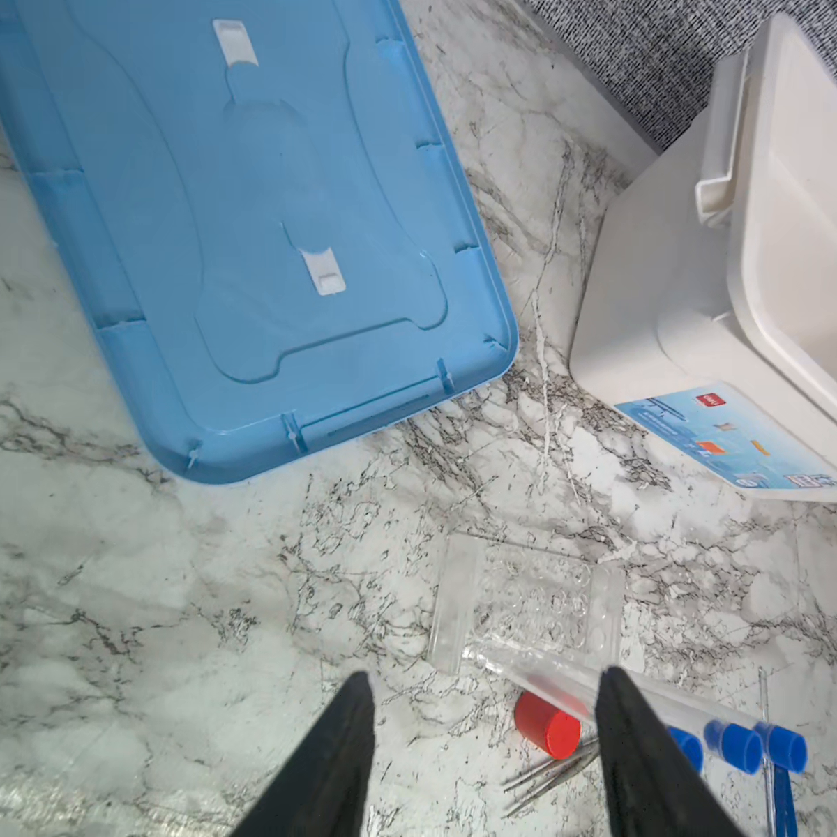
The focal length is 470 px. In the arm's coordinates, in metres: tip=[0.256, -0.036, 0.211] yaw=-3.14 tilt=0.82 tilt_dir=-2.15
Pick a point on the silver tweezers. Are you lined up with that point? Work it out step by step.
Silver tweezers: pixel (587, 754)
Spot straight below the gripper: (479, 700)
Offset right in the image ≈ 0.001 m
Offset up in the image ≈ 0.001 m
Image right, in the arm's axes = (cos(yaw), sin(yaw)) = (cos(-3.14), sin(-3.14)) = (-1.000, -0.002)
Image up, in the arm's axes = (-sin(yaw), cos(yaw)) = (0.002, -1.000)
Move = offset right × image right + offset up × image up = 0.001 × (-1.000, -0.002) + 0.001 × (0.002, -1.000) = (-0.001, -0.001) m
Target = tip + move = (0.256, -0.036) + (-0.001, -0.001) = (0.255, -0.037) m
Distance to move = √((-0.001)² + (-0.001)²) = 0.001 m
Lined up (within 0.02 m)? 0.001 < 0.02, so yes
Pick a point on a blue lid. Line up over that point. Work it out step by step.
Blue lid: pixel (234, 152)
Spot straight below the gripper: (479, 700)
Offset right in the image ≈ -0.052 m
Offset up in the image ≈ 0.236 m
Image right, in the arm's axes = (cos(yaw), sin(yaw)) = (cos(-3.14), sin(-3.14)) = (-1.000, -0.002)
Image up, in the arm's axes = (-sin(yaw), cos(yaw)) = (0.002, -1.000)
Move = offset right × image right + offset up × image up = -0.052 × (-1.000, -0.002) + 0.236 × (0.002, -1.000) = (0.052, -0.236) m
Target = tip + move = (0.256, -0.036) + (0.052, -0.236) = (0.308, -0.272) m
Distance to move = √(0.052² + (-0.236)²) = 0.242 m
Already lined up (within 0.02 m)? 0.242 ≥ 0.02, so no
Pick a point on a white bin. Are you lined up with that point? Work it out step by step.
White bin: pixel (750, 201)
Spot straight below the gripper: (479, 700)
Offset right in the image ≈ 0.176 m
Offset up in the image ≈ 0.185 m
Image right, in the arm's axes = (cos(yaw), sin(yaw)) = (cos(-3.14), sin(-3.14)) = (-1.000, -0.002)
Image up, in the arm's axes = (-sin(yaw), cos(yaw)) = (0.002, -1.000)
Move = offset right × image right + offset up × image up = 0.176 × (-1.000, -0.002) + 0.185 × (0.002, -1.000) = (-0.176, -0.185) m
Target = tip + move = (0.256, -0.036) + (-0.176, -0.185) = (0.080, -0.221) m
Distance to move = √((-0.176)² + (-0.185)²) = 0.255 m
Lined up (within 0.02 m)? 0.255 ≥ 0.02, so no
